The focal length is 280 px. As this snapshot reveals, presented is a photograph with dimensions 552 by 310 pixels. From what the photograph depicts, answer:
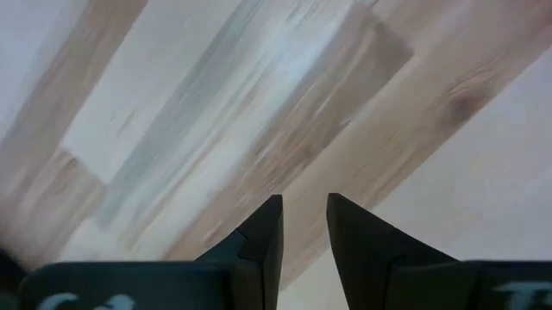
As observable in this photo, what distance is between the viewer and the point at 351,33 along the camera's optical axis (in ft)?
0.47

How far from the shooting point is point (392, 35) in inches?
5.51

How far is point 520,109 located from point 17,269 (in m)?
0.34

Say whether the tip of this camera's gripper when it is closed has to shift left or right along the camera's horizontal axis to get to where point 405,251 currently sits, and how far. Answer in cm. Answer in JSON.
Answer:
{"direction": "right", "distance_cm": 1.8}

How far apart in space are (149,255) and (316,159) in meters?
0.13

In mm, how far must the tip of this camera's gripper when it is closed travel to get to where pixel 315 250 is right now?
70

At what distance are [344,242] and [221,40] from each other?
0.415 ft

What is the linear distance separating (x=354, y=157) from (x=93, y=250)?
0.19m

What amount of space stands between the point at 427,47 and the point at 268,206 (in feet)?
0.38

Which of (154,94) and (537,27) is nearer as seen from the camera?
(537,27)

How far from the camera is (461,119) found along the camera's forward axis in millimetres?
141

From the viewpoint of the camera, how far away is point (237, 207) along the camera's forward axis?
172mm

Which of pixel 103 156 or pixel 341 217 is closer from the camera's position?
pixel 341 217

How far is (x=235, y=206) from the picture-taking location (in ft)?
0.56

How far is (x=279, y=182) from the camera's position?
16.4 cm

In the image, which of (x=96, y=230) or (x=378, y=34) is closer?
(x=378, y=34)

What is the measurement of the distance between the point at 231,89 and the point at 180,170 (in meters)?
0.06

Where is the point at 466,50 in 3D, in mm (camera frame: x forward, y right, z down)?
(136, 92, -53)

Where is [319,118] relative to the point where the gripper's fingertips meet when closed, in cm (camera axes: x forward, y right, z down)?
(4.4, 1.2, -4.1)

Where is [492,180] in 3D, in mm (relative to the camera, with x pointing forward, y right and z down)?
(144, 111, 12)

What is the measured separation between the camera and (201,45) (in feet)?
0.52

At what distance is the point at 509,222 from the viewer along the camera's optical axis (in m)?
0.15

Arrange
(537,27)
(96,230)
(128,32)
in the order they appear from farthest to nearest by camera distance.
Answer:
(96,230) > (128,32) > (537,27)

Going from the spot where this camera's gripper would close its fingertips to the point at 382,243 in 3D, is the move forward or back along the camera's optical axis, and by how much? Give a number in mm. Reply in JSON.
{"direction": "back", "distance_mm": 44}

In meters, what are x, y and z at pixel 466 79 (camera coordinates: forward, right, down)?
(0.138, 0.094, -0.039)

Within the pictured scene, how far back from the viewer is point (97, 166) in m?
0.18

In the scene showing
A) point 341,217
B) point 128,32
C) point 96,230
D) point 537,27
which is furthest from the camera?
point 96,230
